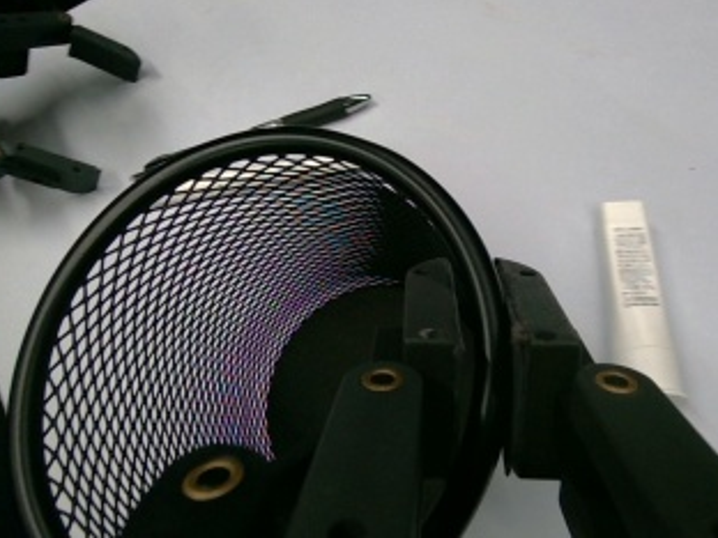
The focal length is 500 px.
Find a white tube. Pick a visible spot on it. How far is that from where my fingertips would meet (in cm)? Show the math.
Where the fingertips would meet: pixel (460, 291), depth ~ 11.2 cm
White tube: pixel (643, 350), depth ~ 18.7 cm
Ahead = object depth - fingertip depth = 18.7 - 11.2 = 7.5 cm
Right of the fingertips ~ 7.5 cm
Down from the fingertips ~ 2.7 cm
Total distance = sqrt(ahead**2 + right**2 + down**2) = sqrt(7.5**2 + 7.5**2 + 2.7**2) = 10.9 cm
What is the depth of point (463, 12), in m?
0.330
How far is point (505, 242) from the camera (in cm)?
24.4
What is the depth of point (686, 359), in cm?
20.6
